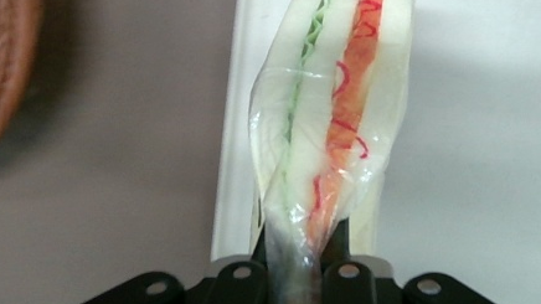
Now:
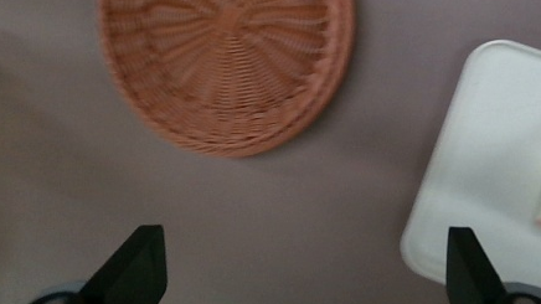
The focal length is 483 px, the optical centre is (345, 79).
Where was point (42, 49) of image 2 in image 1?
out of view
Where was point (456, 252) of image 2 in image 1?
on the gripper
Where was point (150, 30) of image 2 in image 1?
out of view
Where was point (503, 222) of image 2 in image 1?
hidden
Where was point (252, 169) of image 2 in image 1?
out of view
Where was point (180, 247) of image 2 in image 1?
out of view
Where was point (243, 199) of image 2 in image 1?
out of view
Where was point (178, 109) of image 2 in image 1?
out of view
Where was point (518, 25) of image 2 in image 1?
out of view
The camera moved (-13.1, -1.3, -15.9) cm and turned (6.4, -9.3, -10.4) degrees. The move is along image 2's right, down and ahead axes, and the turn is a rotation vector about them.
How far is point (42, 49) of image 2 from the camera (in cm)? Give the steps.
Same point in image 1: out of view, so can't triangulate
Depth by eye ≈ 61.7 cm
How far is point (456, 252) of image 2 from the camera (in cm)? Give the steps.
Same point in image 1: it moves with the camera, so can't triangulate
Depth by eye ≈ 13.6 cm
